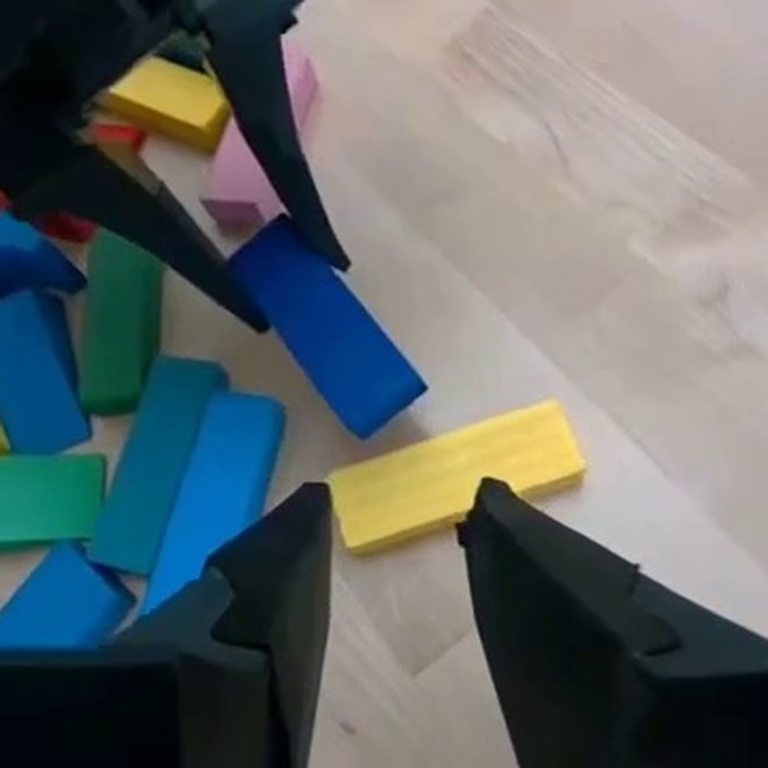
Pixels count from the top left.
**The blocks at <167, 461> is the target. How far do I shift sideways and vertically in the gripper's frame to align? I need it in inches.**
2.6 to the left, 1.8 down

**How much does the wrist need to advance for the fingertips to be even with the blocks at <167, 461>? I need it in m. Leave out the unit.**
0.105

